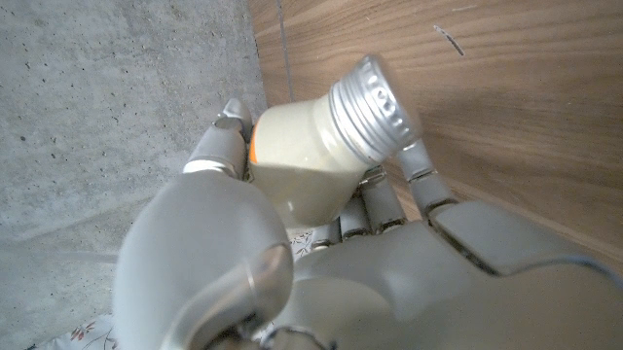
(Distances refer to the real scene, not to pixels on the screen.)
Query: Checking: how far is the spot at pixel (525, 63) from the spot at pixel (194, 122)? Round it.
Result: 70 centimeters
Query: which is nearer, the spot at pixel (194, 122) or the spot at pixel (511, 129)
Result: I'd say the spot at pixel (511, 129).
Query: From where this photo was taken, how far away is the spot at pixel (90, 110)? Round it.
Result: I'd say 54 centimeters.
Query: the depth at the spot at pixel (392, 14)? Round it.
Result: 23 centimeters from the camera.
Query: The spot at pixel (439, 130) to the spot at pixel (392, 14), how far? Round it.
Result: They're about 12 centimeters apart.
Query: How far does the camera sit from the spot at pixel (439, 130)? Round it.
Result: That's 22 centimeters.
